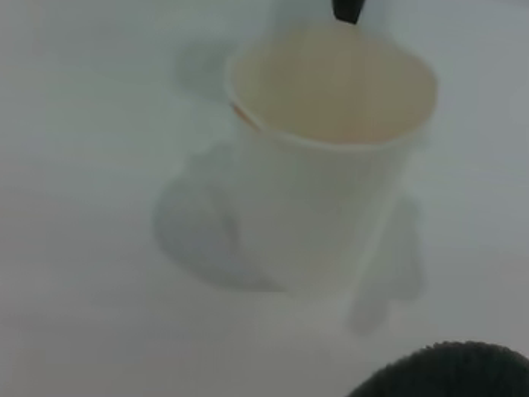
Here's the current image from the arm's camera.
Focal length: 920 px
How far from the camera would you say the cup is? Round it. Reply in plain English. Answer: The depth is 34 cm.
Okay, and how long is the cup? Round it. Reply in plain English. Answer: I make the cup about 10 cm.
